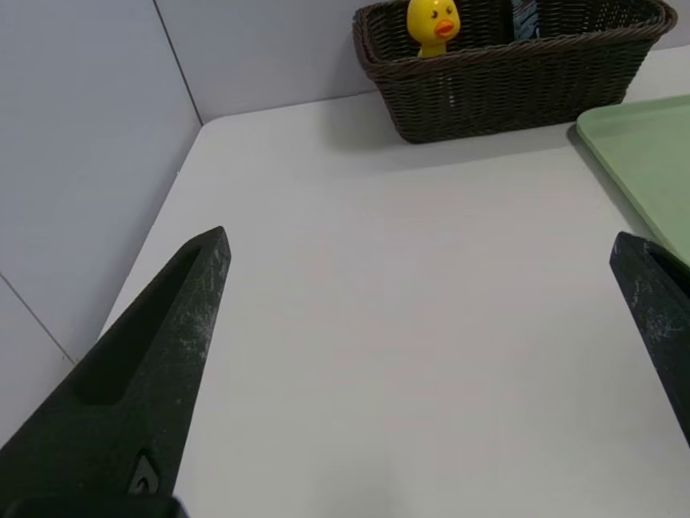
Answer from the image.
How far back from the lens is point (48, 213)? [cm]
40 cm
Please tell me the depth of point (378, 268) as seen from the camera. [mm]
406 mm
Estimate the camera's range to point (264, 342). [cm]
37 cm
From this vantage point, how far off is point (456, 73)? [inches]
18 in
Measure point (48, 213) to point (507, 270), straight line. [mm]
345 mm
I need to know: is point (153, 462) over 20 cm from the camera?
no
